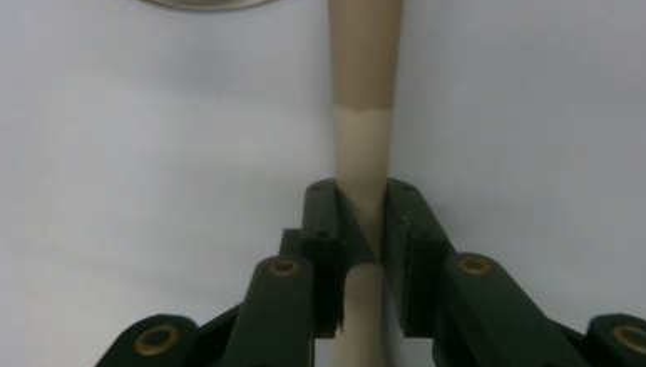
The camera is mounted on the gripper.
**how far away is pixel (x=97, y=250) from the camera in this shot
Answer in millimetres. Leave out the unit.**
144

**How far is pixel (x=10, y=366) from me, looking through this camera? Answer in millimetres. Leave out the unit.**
159

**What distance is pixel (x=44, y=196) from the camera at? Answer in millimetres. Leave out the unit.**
146

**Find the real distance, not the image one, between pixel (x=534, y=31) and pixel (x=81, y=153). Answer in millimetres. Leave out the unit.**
165

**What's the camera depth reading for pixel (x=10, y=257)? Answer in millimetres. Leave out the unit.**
152

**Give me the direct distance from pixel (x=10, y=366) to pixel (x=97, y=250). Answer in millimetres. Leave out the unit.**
73

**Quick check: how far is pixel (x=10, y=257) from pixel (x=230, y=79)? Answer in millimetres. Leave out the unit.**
122

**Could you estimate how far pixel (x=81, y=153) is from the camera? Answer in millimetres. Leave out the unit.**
141

